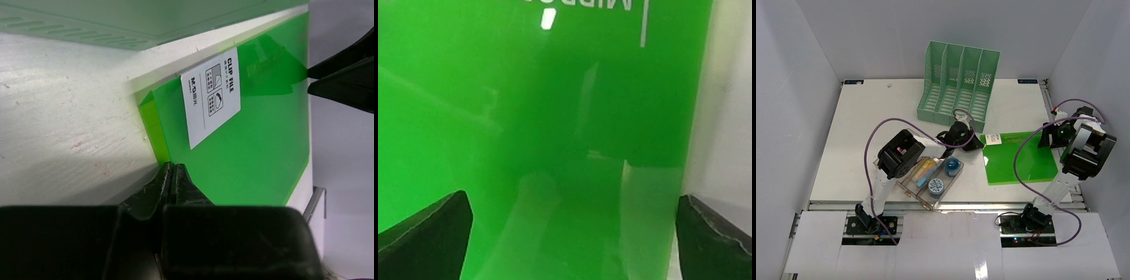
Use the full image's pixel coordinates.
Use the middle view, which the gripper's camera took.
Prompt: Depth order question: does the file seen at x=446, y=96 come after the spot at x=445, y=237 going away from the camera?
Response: Yep

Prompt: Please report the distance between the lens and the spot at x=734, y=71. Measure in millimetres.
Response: It's about 127 millimetres away.

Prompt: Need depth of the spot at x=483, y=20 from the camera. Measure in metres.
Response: Roughly 0.140 metres.

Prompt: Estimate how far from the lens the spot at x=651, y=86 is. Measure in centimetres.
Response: Roughly 13.3 centimetres from the viewpoint.

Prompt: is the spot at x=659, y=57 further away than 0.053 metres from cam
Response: Yep

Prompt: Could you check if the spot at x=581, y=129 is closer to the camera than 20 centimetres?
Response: Yep

